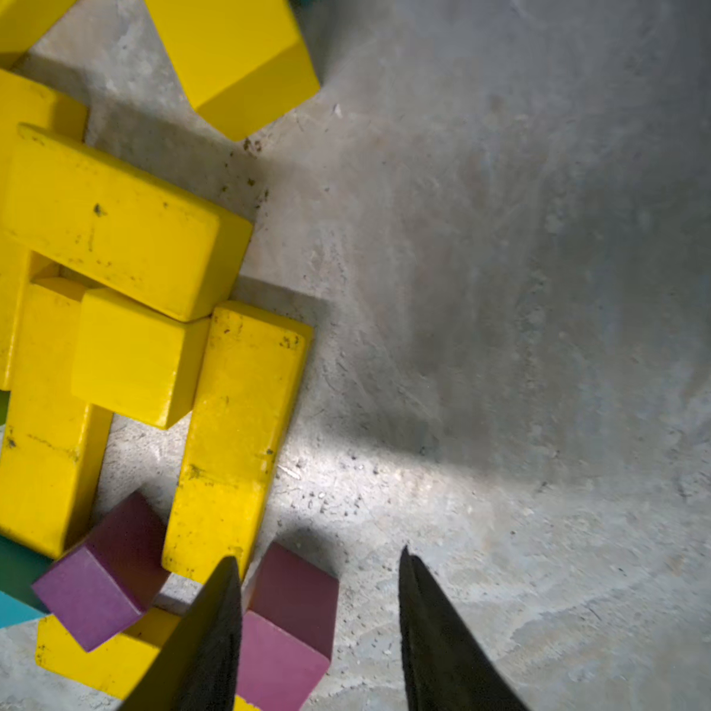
| the bright yellow wooden block at (109, 220) horizontal side vs hand | left |
| planar end effector move to the small yellow block at (259, 344) | 0.016 meters to the left, 0.035 meters up |
| the yellow bar at (54, 442) horizontal offset from tool tip | 0.088 meters to the left |
| gripper advance to level with the small yellow block at (259, 344) | 0.046 meters |
| Aim at the bright yellow wooden block at (109, 220) image vertical direction | up |
| distance from camera to the yellow bar at (54, 442) | 0.135 meters |
| TCP to the bright yellow wooden block at (109, 220) along tool axis | 0.046 meters |
